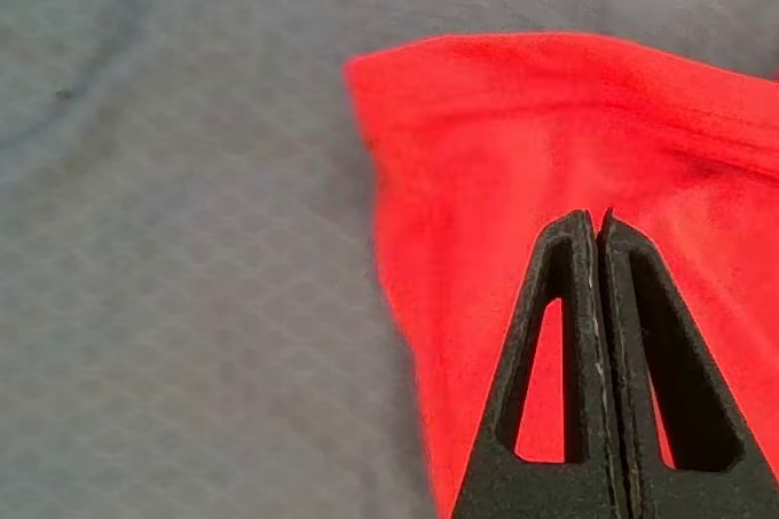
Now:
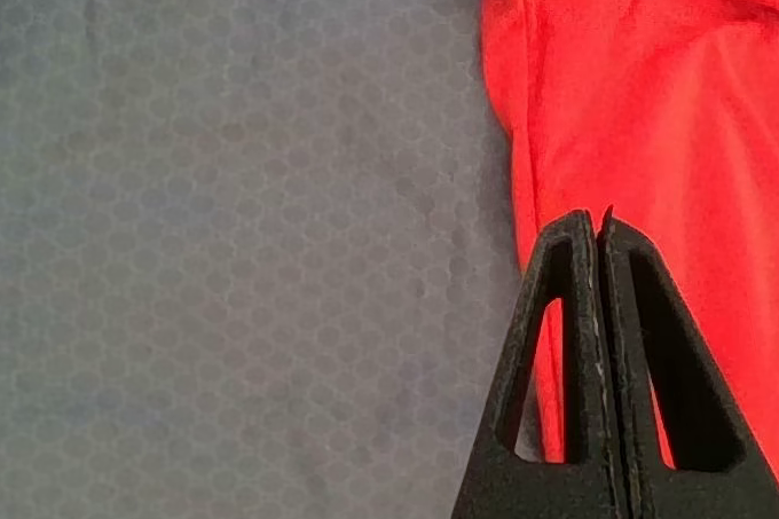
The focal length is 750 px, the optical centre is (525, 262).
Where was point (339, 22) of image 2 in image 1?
[209, 243]
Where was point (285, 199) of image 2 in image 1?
[155, 461]
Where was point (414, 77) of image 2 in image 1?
[301, 296]
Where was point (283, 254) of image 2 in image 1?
out of view
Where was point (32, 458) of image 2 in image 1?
out of view
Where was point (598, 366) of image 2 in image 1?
on the gripper
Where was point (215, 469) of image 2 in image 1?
out of view
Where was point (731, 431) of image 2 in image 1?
on the gripper
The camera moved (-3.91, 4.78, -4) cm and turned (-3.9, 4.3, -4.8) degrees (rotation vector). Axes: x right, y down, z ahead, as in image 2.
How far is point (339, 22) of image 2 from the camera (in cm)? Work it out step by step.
Same point in image 1: (209, 243)
Lens distortion: small
With the camera's turn undone = (209, 243) rotated by (3.9, -4.3, 4.8) degrees = (144, 160)
Parallax in x = 144 − 339 = -195 px
Pixels from centre = 144 − 525 = -381 px
Depth = (focal length × move right − pixels from centre × move ahead) ÷ parallax = (750 × (-3.91) − (-381) × (-4)) ÷ (-195) = (-2932.5 − 1524) ÷ (-195) = -4456.5 ÷ (-195) = 22.9 cm
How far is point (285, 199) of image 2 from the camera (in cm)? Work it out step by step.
Same point in image 1: (155, 461)
Lens distortion: small
With the camera's turn undone = (155, 461) rotated by (3.9, -4.3, 4.8) degrees = (74, 380)
Parallax in x = 74 − 285 = -211 px
Pixels from centre = 74 − 525 = -451 px
Depth = (focal length × move right − pixels from centre × move ahead) ÷ parallax = (750 × (-3.91) − (-451) × (-4)) ÷ (-211) = (-2932.5 − 1804) ÷ (-211) = -4736.5 ÷ (-211) = 22.4 cm
